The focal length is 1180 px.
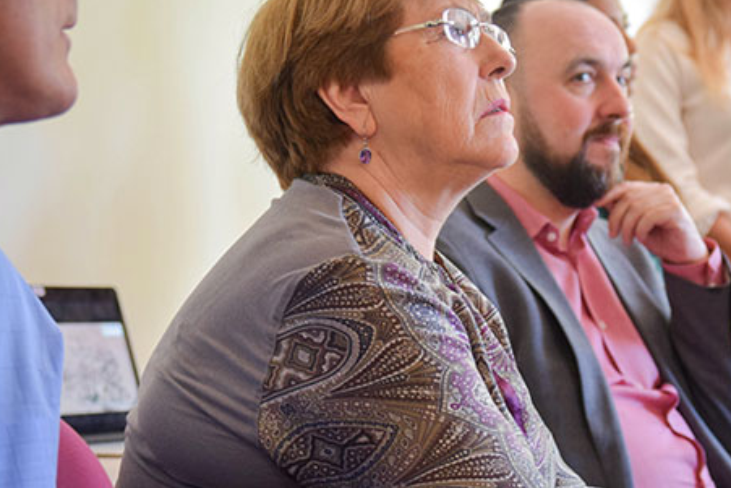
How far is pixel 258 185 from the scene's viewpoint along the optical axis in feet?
9.49

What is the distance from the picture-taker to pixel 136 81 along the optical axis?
253 centimetres

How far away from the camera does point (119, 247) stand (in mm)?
2492

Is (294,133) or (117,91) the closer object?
(294,133)

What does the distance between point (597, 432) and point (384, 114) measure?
62cm

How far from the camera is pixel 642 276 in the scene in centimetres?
217

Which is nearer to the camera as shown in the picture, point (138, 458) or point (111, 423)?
point (138, 458)

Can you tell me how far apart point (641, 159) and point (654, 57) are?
0.25m

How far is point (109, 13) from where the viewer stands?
2.47 m

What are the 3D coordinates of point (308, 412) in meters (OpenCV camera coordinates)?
(-0.05, 0.15, 1.07)

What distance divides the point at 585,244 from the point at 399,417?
1103 mm

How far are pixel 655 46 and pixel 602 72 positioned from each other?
56 cm

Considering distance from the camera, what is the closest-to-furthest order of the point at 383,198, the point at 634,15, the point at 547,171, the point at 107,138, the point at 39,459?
1. the point at 39,459
2. the point at 383,198
3. the point at 547,171
4. the point at 107,138
5. the point at 634,15

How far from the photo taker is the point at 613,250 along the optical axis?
84.4 inches

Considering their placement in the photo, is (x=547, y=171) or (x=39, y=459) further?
(x=547, y=171)

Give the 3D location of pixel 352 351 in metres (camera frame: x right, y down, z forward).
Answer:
(-0.01, 0.10, 1.08)

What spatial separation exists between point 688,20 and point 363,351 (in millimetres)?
1810

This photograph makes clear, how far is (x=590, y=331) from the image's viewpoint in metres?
1.94

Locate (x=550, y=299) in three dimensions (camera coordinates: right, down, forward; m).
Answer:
(0.29, 0.09, 1.81)

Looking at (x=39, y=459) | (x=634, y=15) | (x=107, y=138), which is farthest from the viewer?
(x=634, y=15)

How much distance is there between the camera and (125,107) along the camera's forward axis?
251cm

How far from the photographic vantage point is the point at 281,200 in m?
1.32

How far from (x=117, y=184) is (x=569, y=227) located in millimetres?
980
